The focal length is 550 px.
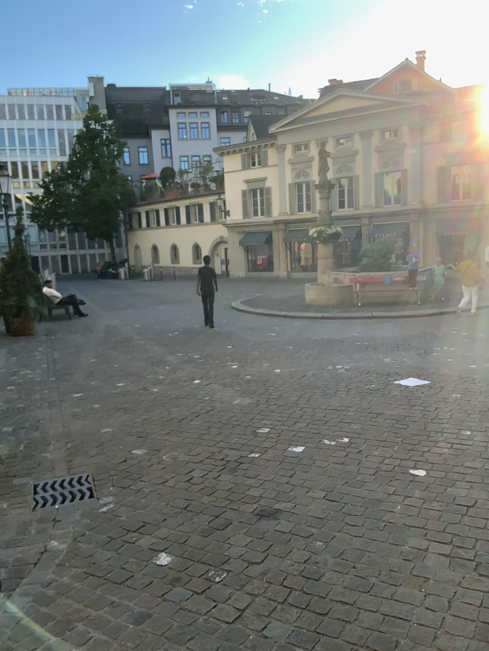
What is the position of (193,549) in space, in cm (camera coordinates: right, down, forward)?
(-24, 109, 258)

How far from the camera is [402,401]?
16.0 feet

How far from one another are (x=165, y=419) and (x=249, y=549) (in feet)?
7.60

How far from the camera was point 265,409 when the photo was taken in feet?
16.2

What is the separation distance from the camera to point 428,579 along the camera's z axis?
226cm

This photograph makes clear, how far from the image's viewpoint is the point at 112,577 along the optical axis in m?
2.38

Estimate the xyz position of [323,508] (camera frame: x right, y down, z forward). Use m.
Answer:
(0.43, 1.02, 2.93)

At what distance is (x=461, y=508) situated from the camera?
2.87m

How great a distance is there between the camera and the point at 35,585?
7.64 feet

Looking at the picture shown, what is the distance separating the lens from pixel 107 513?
303cm

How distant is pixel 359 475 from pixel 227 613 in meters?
1.49

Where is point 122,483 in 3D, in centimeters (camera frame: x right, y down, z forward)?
(-77, 104, 345)

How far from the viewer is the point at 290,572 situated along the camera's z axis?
235 cm

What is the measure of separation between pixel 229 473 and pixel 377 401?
1944 millimetres

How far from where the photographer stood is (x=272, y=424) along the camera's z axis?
449cm

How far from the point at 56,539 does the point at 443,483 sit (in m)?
2.16
